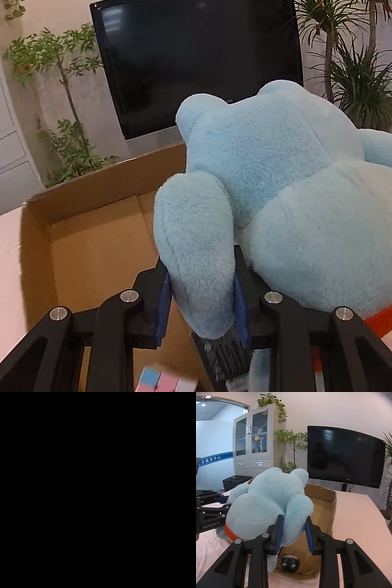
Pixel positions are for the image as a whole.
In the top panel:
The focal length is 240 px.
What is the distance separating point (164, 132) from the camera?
4.323 feet

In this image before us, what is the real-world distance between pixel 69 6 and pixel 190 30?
654 millimetres

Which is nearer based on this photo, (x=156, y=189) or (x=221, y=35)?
(x=156, y=189)

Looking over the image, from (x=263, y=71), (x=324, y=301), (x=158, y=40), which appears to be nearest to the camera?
(x=324, y=301)

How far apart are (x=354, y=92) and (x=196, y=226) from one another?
4.681 feet

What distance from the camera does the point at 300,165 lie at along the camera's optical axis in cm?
10.4

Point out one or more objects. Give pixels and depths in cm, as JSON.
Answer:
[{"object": "blue plush toy", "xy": [306, 207], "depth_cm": 9.6}, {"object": "open cardboard box", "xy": [90, 233], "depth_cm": 35.2}]

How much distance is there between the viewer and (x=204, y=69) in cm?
105.7

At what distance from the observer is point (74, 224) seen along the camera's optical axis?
0.361 m

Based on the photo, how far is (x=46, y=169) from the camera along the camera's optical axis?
977mm

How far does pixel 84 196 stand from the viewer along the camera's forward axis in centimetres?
35.0

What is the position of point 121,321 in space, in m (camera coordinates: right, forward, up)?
(-0.023, 0.065, -0.040)

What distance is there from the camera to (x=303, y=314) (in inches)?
2.60

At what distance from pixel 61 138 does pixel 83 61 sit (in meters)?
0.437

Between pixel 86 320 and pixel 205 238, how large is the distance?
0.185 feet

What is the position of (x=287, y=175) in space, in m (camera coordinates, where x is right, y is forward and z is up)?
(0.043, 0.105, 0.009)

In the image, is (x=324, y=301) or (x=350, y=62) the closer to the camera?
(x=324, y=301)

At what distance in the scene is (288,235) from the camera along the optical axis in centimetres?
9.4
